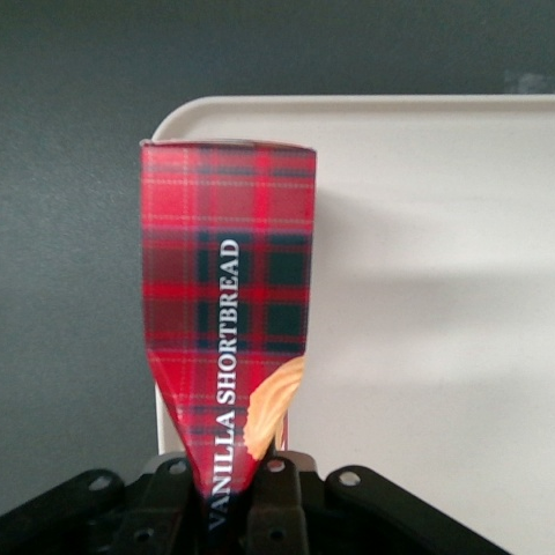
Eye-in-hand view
Grasp planning: width of the red cookie box?
3.5 cm.
Estimate the camera's range to the red cookie box.
9.6 cm.
Measure the red cookie box for me, longest side.
8.3 cm.
Estimate depth: the tray.
23.1 cm.
